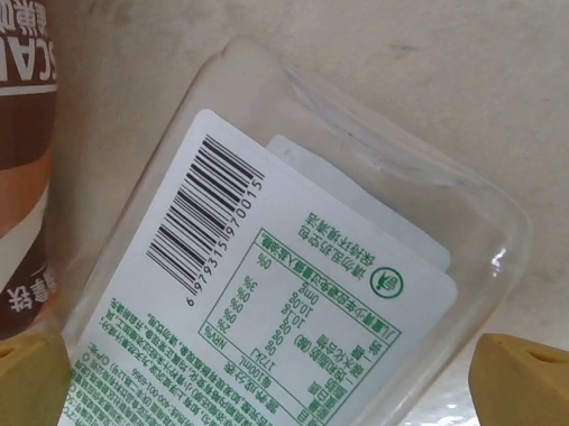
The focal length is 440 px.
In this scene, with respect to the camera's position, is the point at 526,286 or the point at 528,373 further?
the point at 526,286

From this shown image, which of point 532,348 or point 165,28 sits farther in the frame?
point 165,28

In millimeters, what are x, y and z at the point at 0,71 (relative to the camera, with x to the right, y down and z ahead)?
(-63, -32, 94)

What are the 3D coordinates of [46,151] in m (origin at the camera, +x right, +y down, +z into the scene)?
(-0.062, -0.016, 0.111)

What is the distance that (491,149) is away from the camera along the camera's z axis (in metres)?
0.10

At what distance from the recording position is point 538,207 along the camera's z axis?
10.3 cm

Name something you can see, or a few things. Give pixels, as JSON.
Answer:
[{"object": "clear bottle", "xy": [303, 266]}]

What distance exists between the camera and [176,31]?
0.12 metres

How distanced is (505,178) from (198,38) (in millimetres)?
84

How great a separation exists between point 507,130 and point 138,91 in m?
0.10

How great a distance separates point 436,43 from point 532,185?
3.9cm

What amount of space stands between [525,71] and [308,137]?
0.05 meters

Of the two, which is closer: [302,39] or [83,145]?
[302,39]

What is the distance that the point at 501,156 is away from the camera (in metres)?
0.10

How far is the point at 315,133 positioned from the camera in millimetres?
112

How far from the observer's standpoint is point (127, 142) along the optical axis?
127 mm

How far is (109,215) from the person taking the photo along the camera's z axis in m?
0.13

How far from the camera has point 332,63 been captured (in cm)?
10.8
